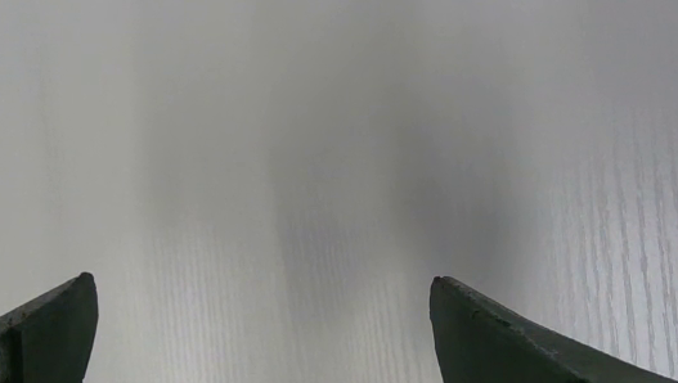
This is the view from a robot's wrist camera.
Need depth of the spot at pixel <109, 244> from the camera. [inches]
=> 10.1in
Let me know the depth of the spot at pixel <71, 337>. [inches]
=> 4.8in
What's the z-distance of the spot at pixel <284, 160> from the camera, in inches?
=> 9.2in
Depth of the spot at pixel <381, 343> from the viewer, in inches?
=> 8.7in
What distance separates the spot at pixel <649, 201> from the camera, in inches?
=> 7.8in
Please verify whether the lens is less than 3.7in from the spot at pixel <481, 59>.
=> no
